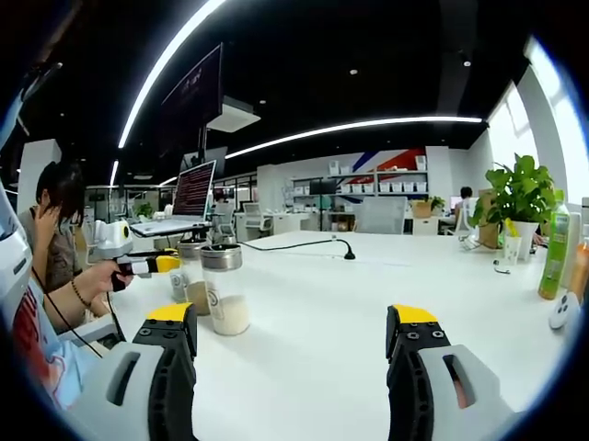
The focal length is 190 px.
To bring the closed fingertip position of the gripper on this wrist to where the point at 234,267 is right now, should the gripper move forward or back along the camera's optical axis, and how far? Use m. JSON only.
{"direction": "forward", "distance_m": 0.097}

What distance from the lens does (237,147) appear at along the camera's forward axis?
15.020 ft

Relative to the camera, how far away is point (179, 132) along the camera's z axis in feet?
2.272

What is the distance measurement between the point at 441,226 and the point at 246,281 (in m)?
2.908

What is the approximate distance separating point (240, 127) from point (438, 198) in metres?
3.779

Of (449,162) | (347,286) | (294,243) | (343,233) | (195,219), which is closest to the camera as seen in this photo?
(347,286)

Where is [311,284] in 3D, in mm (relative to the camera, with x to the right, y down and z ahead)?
(43, 143, 413)

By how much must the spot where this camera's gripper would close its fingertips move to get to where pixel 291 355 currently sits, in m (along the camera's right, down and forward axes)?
(-0.012, 0.105, 0.062)

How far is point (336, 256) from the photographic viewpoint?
25.31 inches

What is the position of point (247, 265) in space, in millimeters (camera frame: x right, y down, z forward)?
(-136, 139, 562)

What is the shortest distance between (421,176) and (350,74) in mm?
3373

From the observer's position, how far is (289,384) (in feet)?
0.460

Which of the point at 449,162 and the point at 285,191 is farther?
the point at 285,191

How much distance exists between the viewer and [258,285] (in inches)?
16.23

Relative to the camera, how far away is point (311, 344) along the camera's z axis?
0.207 metres

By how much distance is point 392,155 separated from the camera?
456.4cm

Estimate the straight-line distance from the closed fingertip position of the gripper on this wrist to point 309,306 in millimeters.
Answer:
211

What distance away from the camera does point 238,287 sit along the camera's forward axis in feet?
0.763

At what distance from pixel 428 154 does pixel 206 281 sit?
553.1cm

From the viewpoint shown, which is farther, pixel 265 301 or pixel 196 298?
pixel 265 301

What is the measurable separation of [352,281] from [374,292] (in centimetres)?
7.3

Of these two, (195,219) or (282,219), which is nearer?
(195,219)

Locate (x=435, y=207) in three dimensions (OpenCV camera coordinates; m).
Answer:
(2.196, -0.198, 2.375)

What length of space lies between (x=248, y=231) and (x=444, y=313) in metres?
4.025

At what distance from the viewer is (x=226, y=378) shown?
0.143 meters

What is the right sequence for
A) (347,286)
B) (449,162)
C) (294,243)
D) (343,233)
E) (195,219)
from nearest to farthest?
(347,286), (195,219), (294,243), (343,233), (449,162)

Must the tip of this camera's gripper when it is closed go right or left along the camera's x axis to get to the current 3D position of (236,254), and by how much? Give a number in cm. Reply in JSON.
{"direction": "left", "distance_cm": 8.0}
